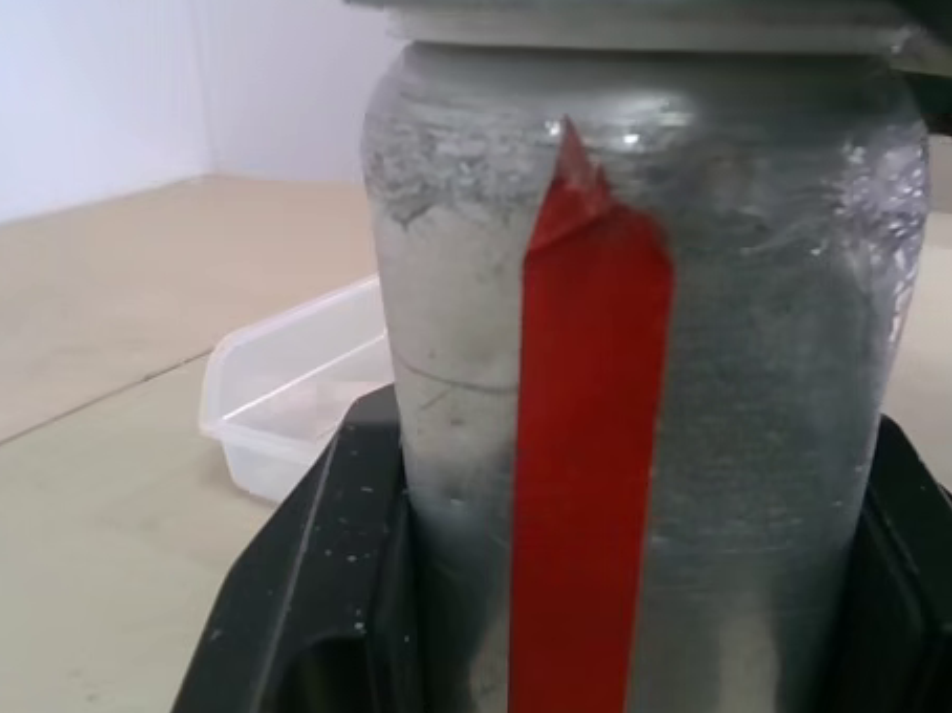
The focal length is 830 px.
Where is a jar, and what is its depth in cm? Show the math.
Pixel: (632, 454)
Opposite edges: (394, 358), (900, 312)
Size in pixels = sqrt((900 - 394)^2 + (358 - 312)^2) = 508 px
Real size: about 3.8 cm
Distance = focal length * real size / size in pixels = 830 * 3.8 / 508 = 6.2 cm
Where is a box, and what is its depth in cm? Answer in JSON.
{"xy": [300, 389], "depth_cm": 27.9}
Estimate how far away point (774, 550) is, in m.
0.061
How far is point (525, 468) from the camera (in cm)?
5.9
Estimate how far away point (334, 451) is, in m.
0.074
